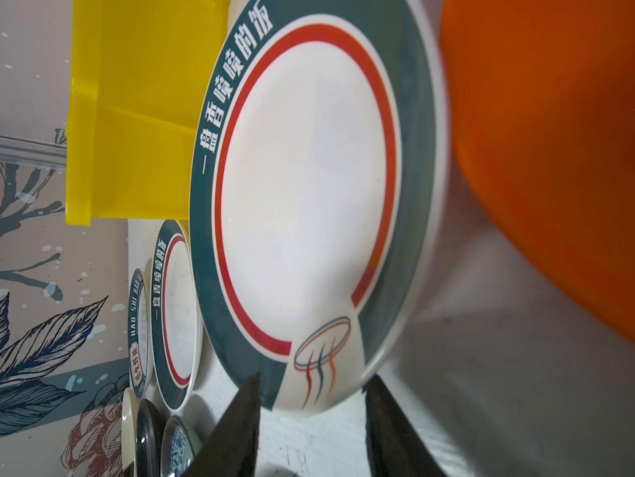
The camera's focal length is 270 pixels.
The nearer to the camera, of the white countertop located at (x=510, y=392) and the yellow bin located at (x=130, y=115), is the white countertop.
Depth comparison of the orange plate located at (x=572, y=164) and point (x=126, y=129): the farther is point (x=126, y=129).
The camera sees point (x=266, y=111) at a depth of 16.0 centimetres.
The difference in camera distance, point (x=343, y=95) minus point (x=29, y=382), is -41.7 centimetres.
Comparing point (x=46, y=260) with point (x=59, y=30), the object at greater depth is point (x=46, y=260).
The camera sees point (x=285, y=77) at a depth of 14.3 centimetres.
